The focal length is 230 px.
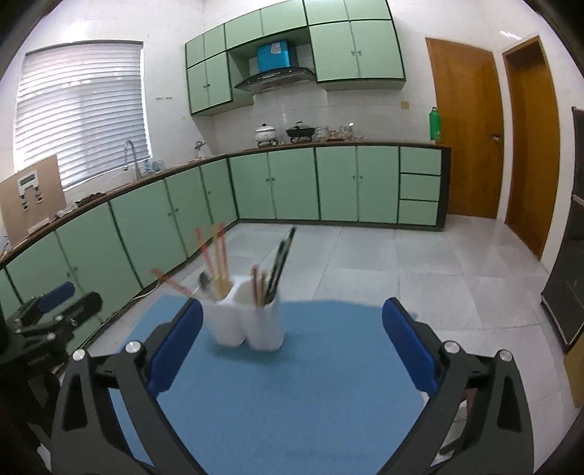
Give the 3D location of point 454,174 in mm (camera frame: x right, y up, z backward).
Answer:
(1722, 693, -1854)

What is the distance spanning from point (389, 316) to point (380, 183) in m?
1.862

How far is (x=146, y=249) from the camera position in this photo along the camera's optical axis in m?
1.352

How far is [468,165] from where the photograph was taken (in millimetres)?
1739

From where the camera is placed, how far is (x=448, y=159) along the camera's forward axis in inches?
55.80

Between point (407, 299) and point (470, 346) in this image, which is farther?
point (407, 299)

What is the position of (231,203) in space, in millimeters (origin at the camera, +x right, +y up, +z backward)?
(-657, 388, -2317)

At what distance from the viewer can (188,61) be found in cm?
182.1

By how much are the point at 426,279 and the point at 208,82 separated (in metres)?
2.748

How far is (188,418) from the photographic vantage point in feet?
0.799

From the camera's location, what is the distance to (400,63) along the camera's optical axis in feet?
4.142

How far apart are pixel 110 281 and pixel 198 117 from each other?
2.157 meters

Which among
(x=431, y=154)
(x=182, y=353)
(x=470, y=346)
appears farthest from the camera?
(x=431, y=154)

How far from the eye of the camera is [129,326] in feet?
3.498

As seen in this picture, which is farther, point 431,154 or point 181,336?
point 431,154

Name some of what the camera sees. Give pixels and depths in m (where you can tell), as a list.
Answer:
- blue mat (310, 373): 0.326 m
- white two-compartment holder (248, 325): 0.345 m
- dark cabinet (569, 274)

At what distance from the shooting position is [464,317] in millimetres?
877

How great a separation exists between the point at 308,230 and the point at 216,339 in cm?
171.9
